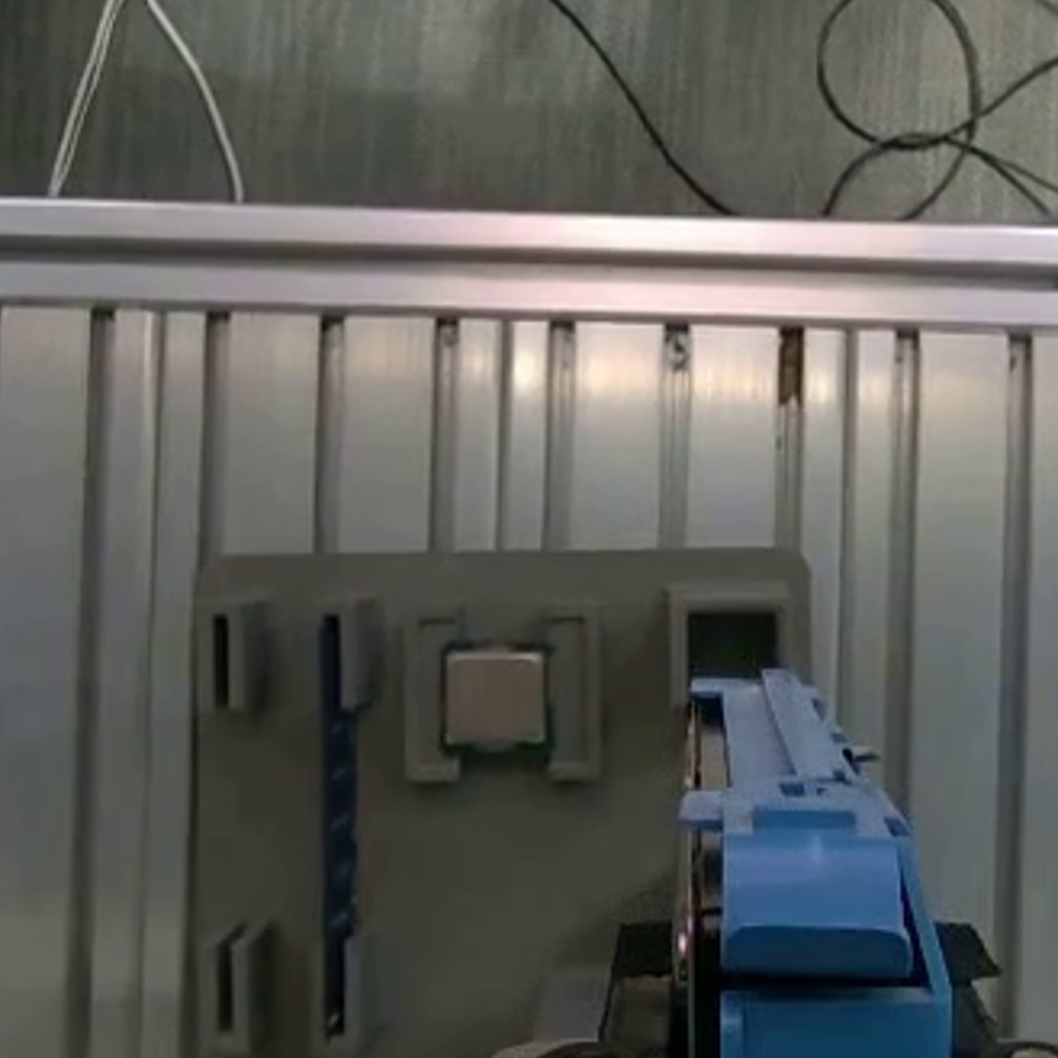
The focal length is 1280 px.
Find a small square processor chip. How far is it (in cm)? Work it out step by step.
Location: (493, 699)
Endpoints: (495, 647), (495, 750)
Apparent span = 750 - 647 = 103 px
Real span ≈ 3.4 cm
Distance from the camera = focal length × real span / apparent span = 1280 × 3.4 / 103 = 42.3 cm
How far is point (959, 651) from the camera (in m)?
0.445
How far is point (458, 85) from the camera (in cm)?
129.6
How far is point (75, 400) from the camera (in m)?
0.441
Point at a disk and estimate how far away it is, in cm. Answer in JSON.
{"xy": [795, 940], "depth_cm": 12.1}
